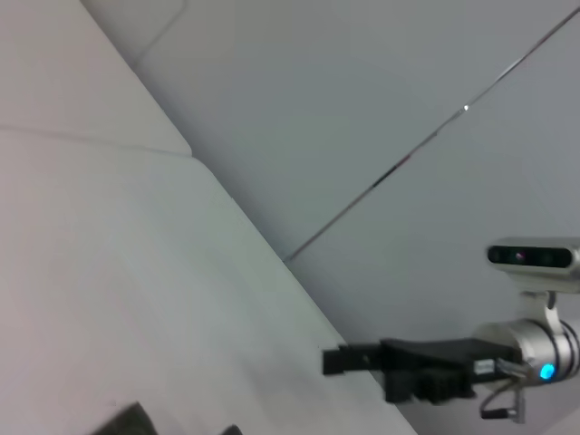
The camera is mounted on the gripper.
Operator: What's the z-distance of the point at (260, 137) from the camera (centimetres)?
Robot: Around 82.6 cm.
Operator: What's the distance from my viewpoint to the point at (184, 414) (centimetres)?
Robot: The depth is 40.1 cm.
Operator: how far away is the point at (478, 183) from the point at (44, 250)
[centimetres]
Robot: I'd say 55.0 cm.
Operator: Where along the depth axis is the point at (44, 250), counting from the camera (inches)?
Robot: It's roughly 16.0 in from the lens.
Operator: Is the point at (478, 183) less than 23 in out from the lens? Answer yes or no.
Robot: no
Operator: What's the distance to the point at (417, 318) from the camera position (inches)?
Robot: Depth: 30.9 in.
